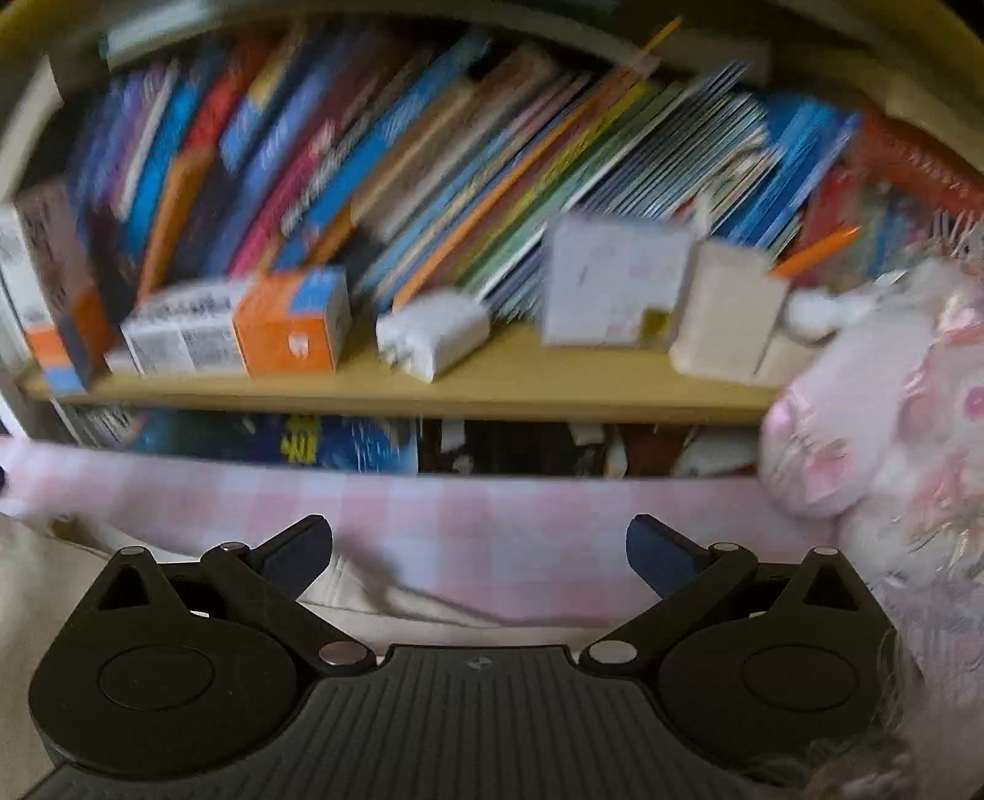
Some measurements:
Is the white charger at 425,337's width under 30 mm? No.
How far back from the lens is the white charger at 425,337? ~23.3 cm.
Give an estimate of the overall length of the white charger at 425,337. ~6.0 cm.
